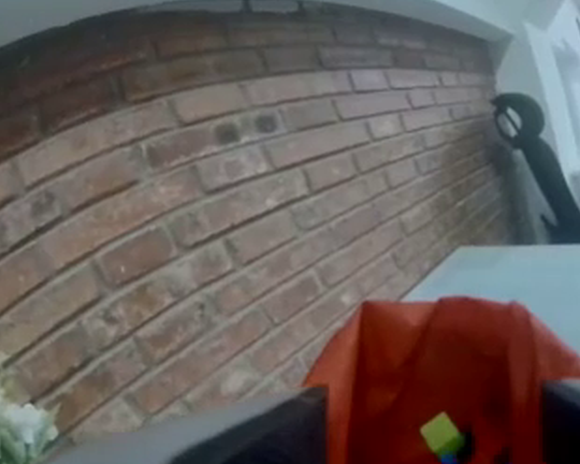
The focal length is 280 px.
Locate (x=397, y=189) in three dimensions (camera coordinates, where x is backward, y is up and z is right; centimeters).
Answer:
(-63.6, 10.4, 24.6)

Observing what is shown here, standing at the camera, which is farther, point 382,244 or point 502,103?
point 502,103

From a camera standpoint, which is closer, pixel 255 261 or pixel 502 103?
pixel 255 261

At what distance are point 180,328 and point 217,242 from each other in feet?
0.460

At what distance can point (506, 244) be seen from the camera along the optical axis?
85.6 cm

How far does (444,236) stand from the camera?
2.286ft

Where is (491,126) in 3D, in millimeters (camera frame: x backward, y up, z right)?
(-853, 433, 721)

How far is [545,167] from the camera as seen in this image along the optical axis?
0.568 meters

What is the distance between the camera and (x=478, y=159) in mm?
795

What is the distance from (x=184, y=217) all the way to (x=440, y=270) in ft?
1.877

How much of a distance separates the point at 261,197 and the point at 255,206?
0.061 ft

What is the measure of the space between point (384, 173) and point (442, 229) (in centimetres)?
24.8

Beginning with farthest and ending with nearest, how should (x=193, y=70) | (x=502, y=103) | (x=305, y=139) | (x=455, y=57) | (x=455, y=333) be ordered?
(x=455, y=57), (x=502, y=103), (x=305, y=139), (x=193, y=70), (x=455, y=333)

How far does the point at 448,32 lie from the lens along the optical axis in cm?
76.1

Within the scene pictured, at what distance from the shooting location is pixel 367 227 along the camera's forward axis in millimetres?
592

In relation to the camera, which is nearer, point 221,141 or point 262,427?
point 262,427

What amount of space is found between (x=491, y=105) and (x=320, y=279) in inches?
38.35

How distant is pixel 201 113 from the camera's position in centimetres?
47.5

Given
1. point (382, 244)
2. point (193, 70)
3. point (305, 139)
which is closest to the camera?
point (193, 70)

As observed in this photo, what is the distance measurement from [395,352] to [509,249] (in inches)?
22.56

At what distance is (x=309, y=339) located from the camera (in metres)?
0.520

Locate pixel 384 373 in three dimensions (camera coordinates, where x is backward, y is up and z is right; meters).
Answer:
(-0.197, -0.111, 0.066)

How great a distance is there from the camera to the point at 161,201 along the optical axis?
1.472 feet
